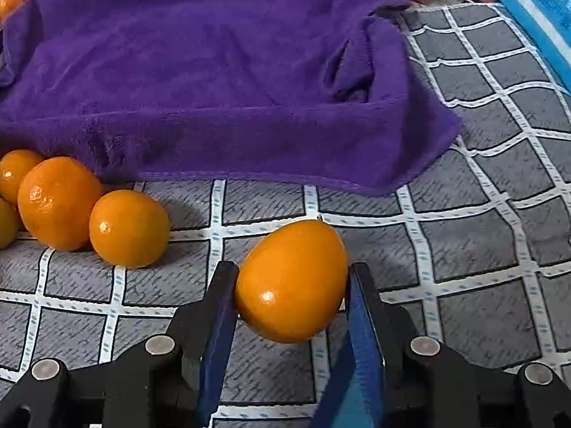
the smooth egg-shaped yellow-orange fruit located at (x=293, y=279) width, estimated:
30 millimetres
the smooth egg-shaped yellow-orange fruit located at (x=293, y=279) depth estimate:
101 millimetres
